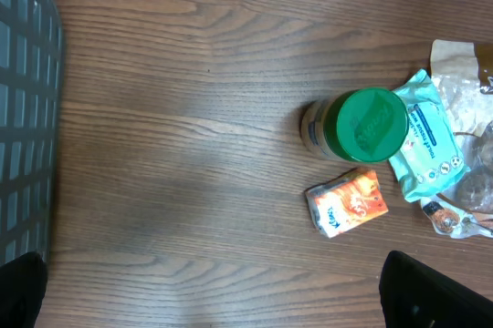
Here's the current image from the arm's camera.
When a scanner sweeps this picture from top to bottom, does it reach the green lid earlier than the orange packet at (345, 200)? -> yes
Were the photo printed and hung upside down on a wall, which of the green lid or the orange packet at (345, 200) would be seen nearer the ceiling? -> the orange packet
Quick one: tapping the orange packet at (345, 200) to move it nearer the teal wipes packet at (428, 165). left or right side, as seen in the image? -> left
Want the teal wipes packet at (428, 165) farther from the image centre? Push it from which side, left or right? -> left
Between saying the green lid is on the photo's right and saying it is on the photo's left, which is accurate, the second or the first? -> the first
